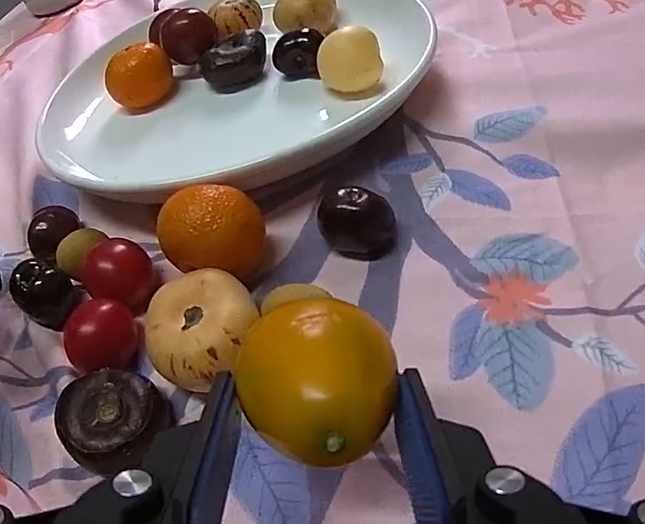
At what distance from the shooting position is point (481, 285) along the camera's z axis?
0.192 metres

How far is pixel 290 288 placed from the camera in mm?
183

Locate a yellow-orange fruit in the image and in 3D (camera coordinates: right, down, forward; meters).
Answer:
(317,380), at (-0.001, 0.024, 0.103)

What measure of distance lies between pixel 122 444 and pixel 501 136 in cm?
21.9

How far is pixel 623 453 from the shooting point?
13.4cm

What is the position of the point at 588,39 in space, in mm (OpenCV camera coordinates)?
(177, -147, 285)

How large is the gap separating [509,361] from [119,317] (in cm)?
14.6

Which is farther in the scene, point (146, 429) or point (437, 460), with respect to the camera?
point (146, 429)

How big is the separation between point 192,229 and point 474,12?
272mm

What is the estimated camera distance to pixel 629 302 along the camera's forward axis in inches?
6.61

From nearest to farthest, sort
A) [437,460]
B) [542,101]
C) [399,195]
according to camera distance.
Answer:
[437,460], [399,195], [542,101]

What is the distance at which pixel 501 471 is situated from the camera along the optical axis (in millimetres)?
79

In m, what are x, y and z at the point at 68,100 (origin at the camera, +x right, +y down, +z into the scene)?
(-0.177, -0.112, 0.316)

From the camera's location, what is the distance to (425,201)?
0.746 ft

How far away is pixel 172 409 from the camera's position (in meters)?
0.177

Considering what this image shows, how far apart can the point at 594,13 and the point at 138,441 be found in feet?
1.268

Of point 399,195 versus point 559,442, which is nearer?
point 559,442

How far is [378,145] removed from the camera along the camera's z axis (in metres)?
0.258
